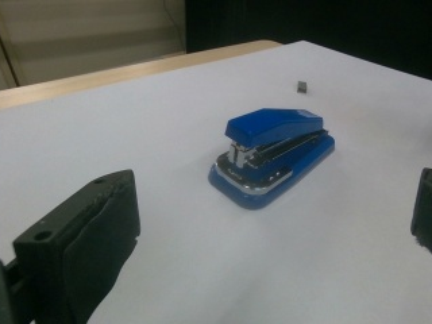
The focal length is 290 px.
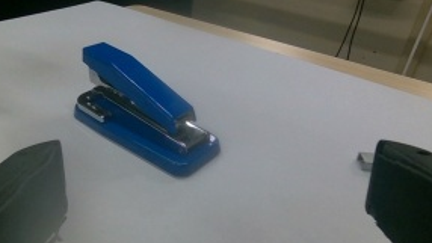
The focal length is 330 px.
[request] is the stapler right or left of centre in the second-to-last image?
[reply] right
